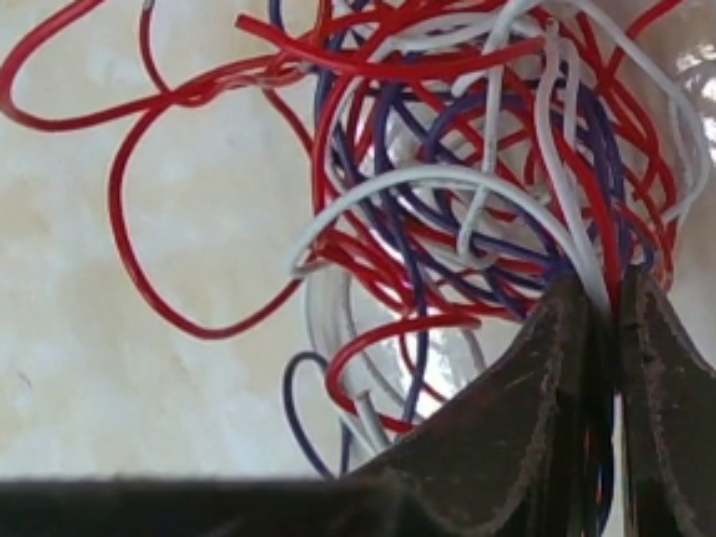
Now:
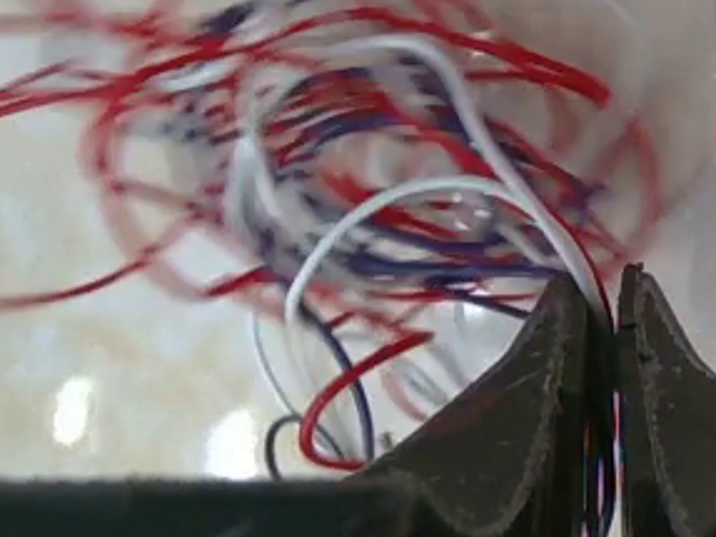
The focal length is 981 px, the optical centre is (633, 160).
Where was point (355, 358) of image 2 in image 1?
hidden
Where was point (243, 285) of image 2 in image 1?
hidden
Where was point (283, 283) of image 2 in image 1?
hidden
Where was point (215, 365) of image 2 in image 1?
out of view
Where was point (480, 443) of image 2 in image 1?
on the gripper
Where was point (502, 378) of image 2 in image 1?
on the gripper
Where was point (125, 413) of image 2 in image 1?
out of view
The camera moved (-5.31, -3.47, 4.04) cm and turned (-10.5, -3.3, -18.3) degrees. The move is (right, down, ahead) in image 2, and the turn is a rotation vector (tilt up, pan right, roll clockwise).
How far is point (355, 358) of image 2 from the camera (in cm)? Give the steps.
Same point in image 1: hidden, so can't triangulate
Estimated depth: about 21.7 cm
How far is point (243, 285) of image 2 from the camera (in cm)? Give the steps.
Same point in image 1: hidden, so can't triangulate
Estimated depth: about 22.5 cm
